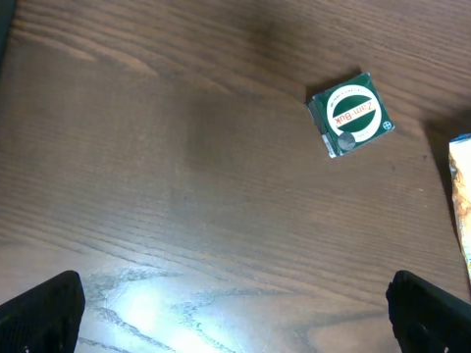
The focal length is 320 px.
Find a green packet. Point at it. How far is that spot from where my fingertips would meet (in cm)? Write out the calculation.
Where the fingertips would meet: at (230, 290), depth ≈ 9.5 cm
Green packet: at (349, 114), depth ≈ 30.5 cm
Forward = object depth - fingertip depth = 30.5 - 9.5 = 21.0 cm
Right of the fingertips ≈ 11.3 cm
Down from the fingertips ≈ -9.4 cm
Straight-line distance = √(forward² + right² + down²) = √(21.0² + 11.3² + (-9.4)²) = 25.6 cm
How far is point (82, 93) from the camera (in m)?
0.302
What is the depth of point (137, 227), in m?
0.301
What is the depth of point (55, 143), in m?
0.297
